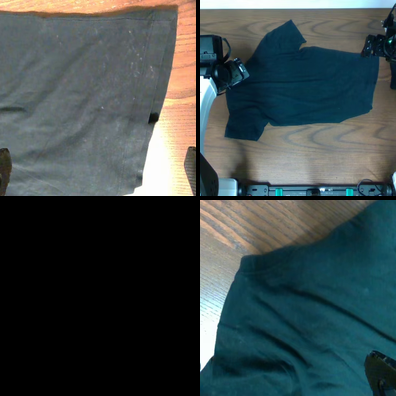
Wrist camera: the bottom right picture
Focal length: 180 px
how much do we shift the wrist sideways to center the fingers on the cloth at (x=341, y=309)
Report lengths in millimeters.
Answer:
right 81 mm
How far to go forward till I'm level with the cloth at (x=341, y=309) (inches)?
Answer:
5.5 in
